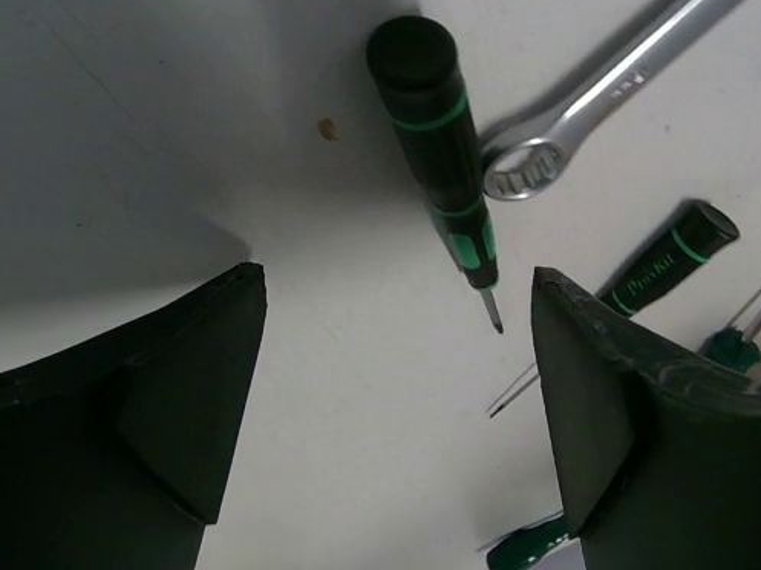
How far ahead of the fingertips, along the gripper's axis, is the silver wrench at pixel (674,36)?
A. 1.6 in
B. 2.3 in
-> A.
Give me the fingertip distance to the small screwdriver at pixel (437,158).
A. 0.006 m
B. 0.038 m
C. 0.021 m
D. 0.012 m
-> B.
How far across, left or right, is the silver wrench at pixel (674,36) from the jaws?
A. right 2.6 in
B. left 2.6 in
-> A.
